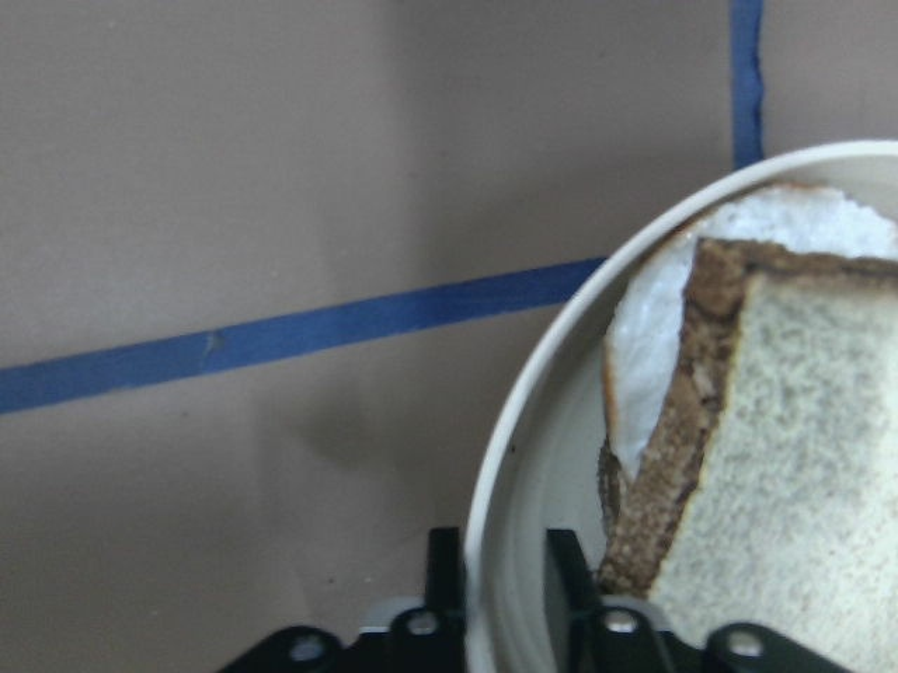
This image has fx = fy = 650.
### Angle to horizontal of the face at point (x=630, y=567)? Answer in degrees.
82 degrees

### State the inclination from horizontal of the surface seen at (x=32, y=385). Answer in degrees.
0 degrees

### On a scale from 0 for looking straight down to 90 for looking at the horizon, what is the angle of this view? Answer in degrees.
17 degrees

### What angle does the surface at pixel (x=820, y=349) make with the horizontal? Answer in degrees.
7 degrees

